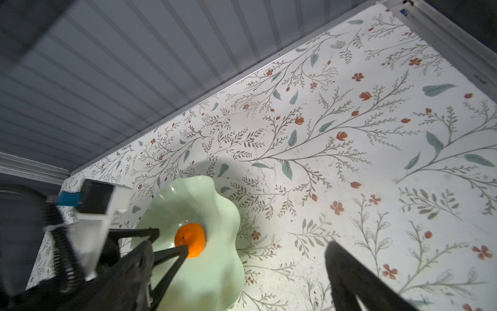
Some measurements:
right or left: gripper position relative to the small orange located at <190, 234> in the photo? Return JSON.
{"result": "right"}
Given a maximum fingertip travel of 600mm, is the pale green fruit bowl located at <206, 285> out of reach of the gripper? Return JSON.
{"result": false}
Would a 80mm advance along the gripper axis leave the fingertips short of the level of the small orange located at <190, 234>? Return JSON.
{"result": true}
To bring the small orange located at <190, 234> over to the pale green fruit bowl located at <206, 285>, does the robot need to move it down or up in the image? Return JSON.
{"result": "down"}
